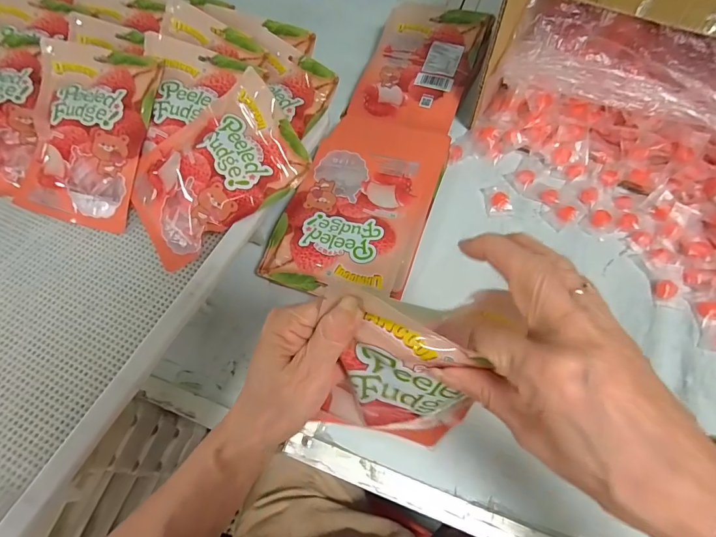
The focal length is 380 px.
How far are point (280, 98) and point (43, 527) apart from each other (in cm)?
51.3

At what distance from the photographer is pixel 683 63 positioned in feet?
1.387

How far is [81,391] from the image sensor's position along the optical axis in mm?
381

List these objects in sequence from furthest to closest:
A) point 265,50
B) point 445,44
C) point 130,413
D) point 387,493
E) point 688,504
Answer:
point 445,44
point 265,50
point 130,413
point 387,493
point 688,504

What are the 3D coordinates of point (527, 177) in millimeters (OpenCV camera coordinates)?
(234, -126, 525)

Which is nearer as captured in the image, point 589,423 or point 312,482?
point 589,423

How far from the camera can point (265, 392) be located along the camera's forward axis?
217 millimetres

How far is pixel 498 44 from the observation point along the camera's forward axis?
47.4 cm

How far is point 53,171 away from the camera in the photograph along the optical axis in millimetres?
463

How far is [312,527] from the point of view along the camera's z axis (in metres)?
0.438

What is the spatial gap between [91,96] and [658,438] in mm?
603

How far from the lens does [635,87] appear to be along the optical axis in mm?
435

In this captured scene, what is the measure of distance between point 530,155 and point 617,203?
0.426ft

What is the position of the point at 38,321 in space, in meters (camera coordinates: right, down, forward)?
(-0.339, 0.057, 0.404)

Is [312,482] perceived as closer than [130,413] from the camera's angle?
No

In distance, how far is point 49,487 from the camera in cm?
29.7

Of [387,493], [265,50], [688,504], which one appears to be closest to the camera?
[688,504]

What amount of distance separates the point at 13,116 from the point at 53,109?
7.3 centimetres

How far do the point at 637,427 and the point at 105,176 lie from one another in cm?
54.9

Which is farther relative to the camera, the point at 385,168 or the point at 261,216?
the point at 385,168

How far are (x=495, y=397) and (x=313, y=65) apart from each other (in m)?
0.443

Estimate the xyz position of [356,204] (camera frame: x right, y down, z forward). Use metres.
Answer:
(-0.002, -0.082, 0.485)

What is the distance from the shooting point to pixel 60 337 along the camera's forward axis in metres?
0.401
